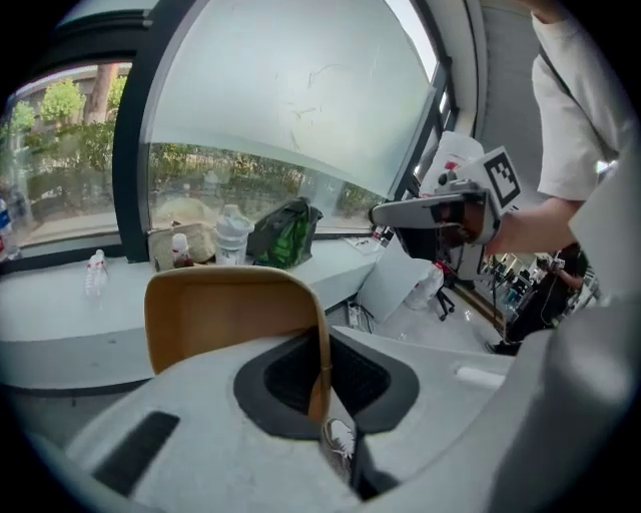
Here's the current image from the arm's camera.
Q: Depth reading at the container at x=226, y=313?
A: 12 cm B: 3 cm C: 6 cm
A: A: 12 cm
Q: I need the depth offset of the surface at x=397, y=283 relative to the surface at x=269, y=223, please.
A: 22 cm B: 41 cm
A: B: 41 cm
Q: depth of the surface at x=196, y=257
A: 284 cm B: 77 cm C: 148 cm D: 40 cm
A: D: 40 cm
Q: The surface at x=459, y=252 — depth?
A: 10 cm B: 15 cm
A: B: 15 cm
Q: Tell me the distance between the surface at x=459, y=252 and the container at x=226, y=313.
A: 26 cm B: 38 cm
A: A: 26 cm
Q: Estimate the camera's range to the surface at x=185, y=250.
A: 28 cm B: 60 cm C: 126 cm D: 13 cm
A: A: 28 cm
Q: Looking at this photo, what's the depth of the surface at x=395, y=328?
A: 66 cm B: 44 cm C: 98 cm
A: C: 98 cm
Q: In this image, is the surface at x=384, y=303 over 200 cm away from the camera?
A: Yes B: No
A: B: No
